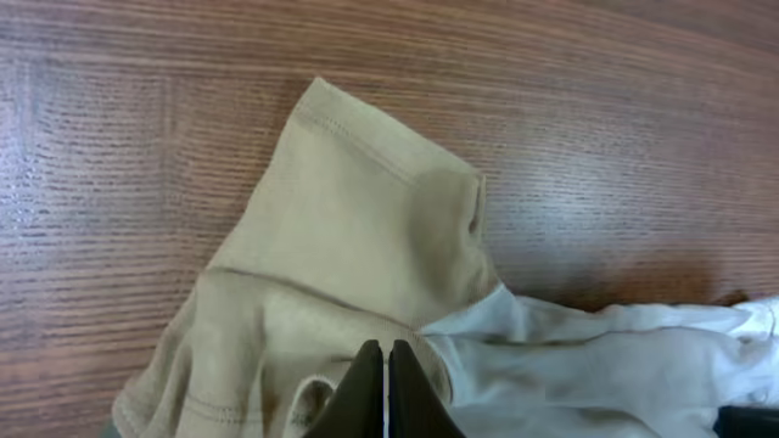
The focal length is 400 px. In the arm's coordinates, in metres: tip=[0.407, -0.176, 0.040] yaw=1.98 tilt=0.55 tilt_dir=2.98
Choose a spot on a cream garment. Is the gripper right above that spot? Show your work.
Cream garment: pixel (349, 260)
Going straight down, the gripper lands at: (345, 313)
Gap right in the picture: about 0.001 m
Gap up in the picture: about 0.018 m
Picture right, in the arm's axes = (cos(yaw), sin(yaw)) = (cos(1.98), sin(1.98)) = (-0.398, 0.917)
Picture up, in the arm's axes = (-sin(yaw), cos(yaw)) = (-0.917, -0.398)
Move = gap right * picture right + gap up * picture up = 0.001 * (-0.398, 0.917) + 0.018 * (-0.917, -0.398) = (-0.017, -0.006) m
Goal = tip + move = (0.407, -0.176) + (-0.017, -0.006) = (0.390, -0.182) m
Distance to move = sqrt((-0.017)^2 + (-0.006)^2) = 0.018 m
Lined up (within 0.02 m)? 0.018 < 0.02, so yes
